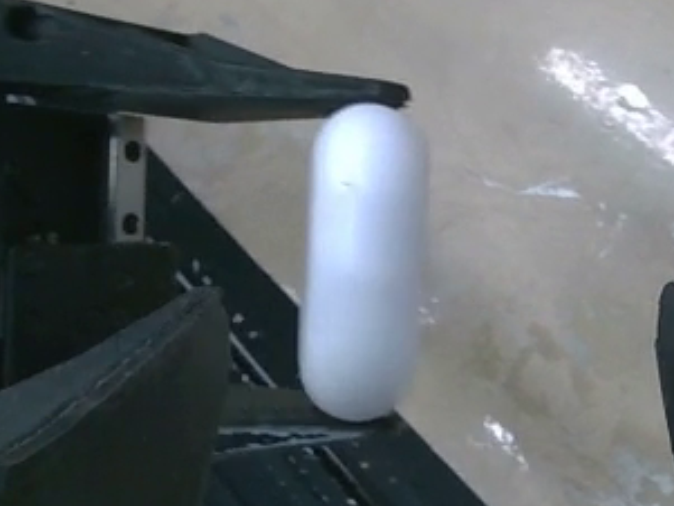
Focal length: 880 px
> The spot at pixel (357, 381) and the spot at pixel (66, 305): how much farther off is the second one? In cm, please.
4.8
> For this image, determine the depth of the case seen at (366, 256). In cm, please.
17.3
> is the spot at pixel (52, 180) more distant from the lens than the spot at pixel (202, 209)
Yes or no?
no
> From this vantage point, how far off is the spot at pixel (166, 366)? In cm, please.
11.9
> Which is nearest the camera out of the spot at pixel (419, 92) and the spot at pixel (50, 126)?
spot at pixel (50, 126)
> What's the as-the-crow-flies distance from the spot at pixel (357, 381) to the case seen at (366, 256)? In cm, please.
2.6
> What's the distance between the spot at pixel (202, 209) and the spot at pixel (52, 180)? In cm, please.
24.1
